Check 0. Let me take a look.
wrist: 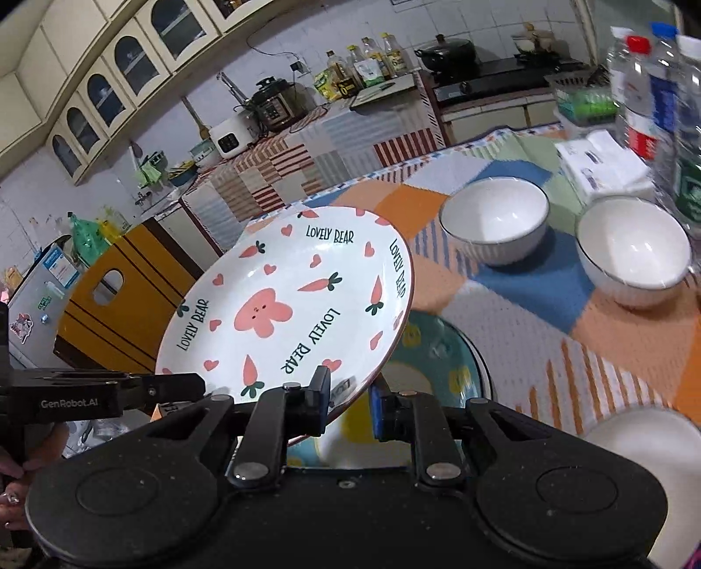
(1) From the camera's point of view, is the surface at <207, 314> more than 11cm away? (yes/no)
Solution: Yes
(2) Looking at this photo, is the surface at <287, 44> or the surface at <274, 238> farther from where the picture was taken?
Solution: The surface at <287, 44>
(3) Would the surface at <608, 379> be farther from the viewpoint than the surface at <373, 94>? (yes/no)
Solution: No
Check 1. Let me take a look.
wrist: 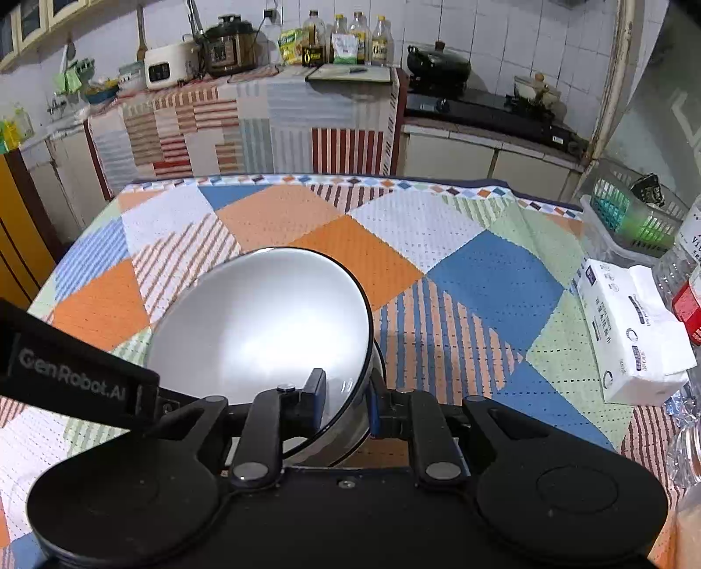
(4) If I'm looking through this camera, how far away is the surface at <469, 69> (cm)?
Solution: 95.1cm
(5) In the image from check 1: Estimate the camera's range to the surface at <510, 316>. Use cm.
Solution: 27.2cm
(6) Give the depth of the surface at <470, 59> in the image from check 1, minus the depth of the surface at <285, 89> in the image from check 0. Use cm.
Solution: -29.1cm
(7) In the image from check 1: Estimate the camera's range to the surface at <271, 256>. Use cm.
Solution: 16.0cm
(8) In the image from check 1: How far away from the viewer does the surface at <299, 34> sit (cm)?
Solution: 101.4cm
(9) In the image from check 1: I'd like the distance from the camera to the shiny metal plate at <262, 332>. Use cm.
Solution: 16.8cm
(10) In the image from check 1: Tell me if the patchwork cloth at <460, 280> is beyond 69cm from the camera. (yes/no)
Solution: No
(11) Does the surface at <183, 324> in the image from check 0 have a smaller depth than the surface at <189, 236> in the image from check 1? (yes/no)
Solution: Yes
